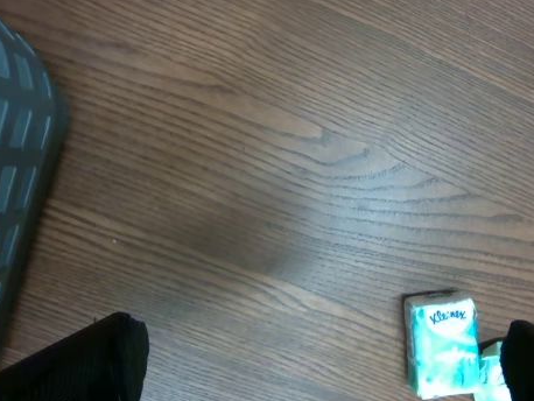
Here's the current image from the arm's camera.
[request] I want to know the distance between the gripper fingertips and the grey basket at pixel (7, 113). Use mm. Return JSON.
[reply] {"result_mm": 194}
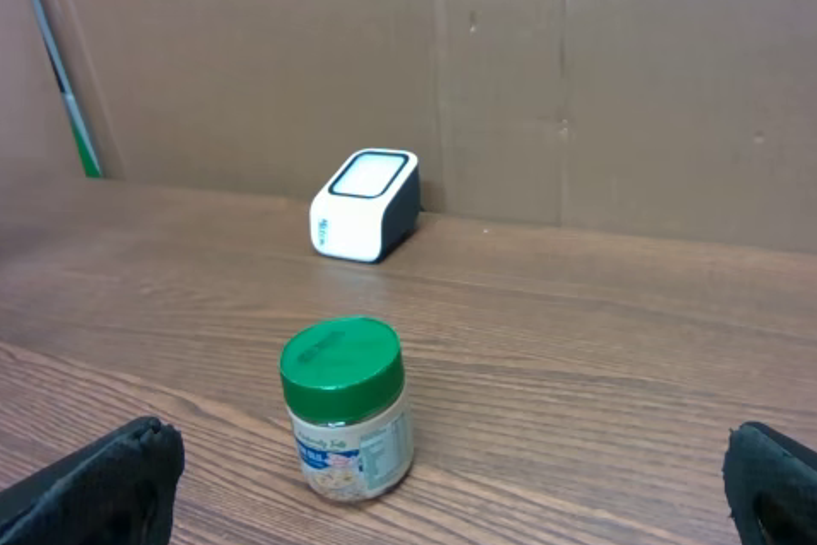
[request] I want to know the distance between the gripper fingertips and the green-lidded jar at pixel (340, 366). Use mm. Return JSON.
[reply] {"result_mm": 206}
